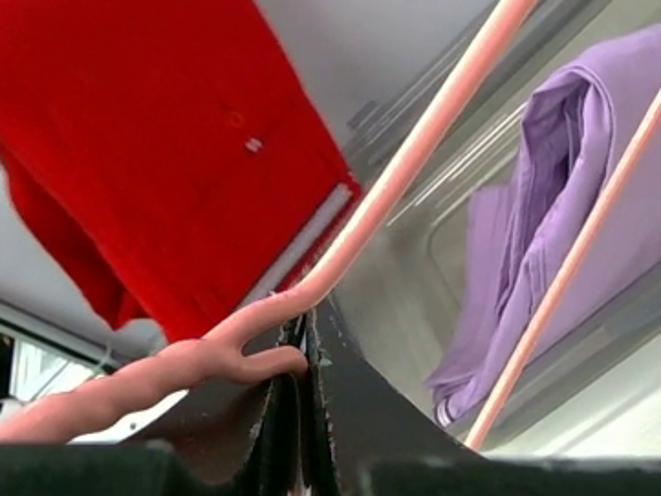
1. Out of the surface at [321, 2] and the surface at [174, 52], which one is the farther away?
The surface at [321, 2]
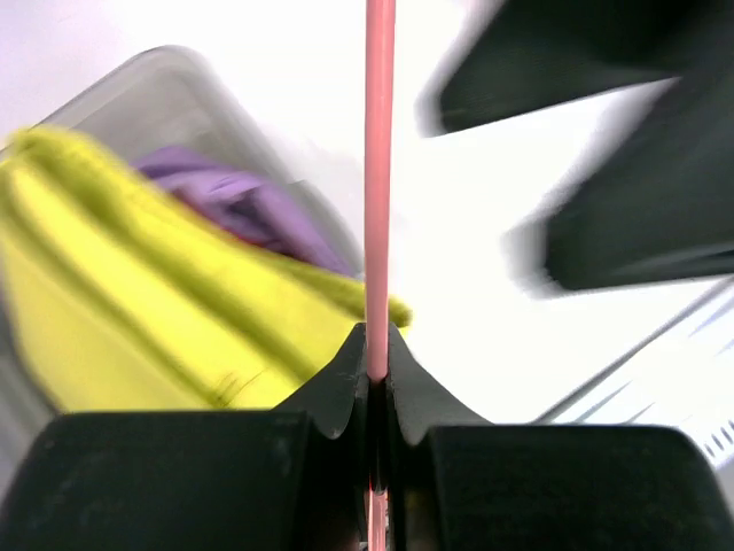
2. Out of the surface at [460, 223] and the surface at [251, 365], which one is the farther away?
The surface at [460, 223]
